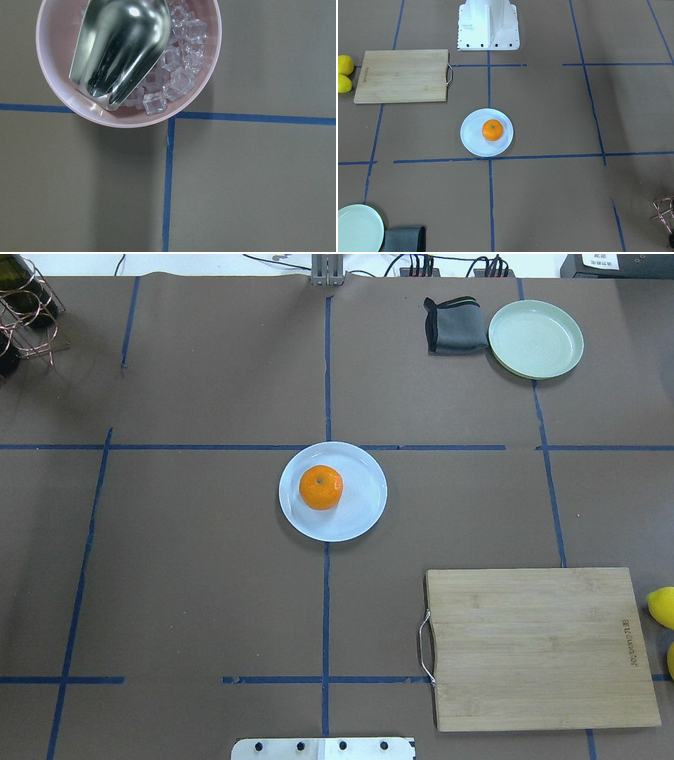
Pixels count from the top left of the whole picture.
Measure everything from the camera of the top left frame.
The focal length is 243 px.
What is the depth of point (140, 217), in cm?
35.6
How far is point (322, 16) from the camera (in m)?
0.335
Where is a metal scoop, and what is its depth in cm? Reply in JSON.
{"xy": [118, 47], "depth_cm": 27.3}
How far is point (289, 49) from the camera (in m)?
0.339
